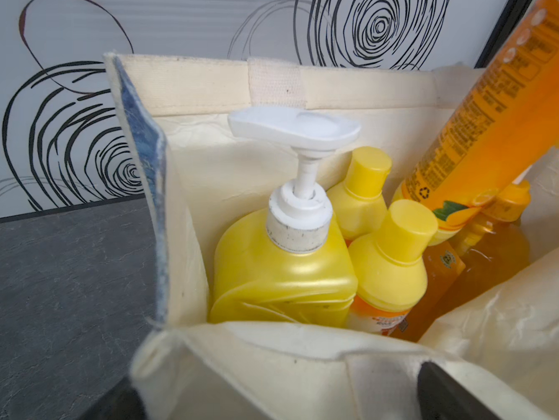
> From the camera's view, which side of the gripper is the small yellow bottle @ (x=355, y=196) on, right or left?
right
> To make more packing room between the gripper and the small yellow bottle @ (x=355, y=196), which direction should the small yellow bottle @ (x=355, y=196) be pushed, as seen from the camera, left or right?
right
